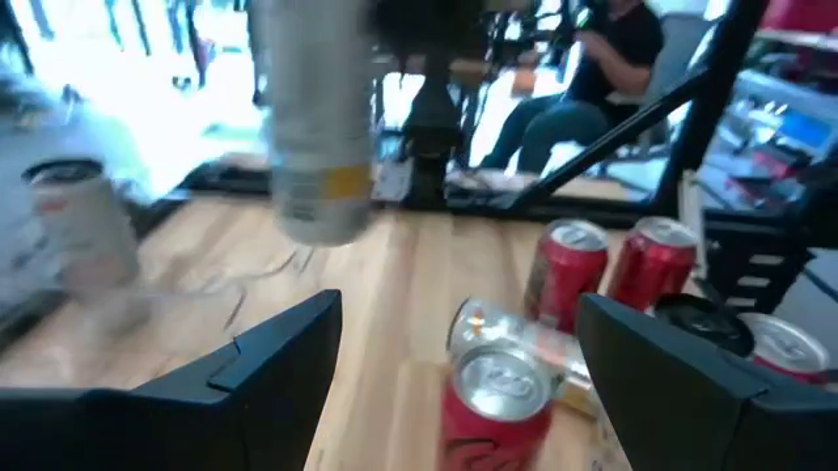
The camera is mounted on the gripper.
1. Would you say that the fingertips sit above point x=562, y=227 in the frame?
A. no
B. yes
A
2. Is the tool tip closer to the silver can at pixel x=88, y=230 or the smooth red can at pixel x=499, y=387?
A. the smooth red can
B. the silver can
A
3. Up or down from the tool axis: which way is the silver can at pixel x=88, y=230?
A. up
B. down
B
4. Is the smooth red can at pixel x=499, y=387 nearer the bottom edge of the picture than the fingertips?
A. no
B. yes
B
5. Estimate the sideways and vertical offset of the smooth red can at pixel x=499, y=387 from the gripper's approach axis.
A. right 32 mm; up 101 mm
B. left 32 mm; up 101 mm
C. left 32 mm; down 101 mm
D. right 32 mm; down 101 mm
D
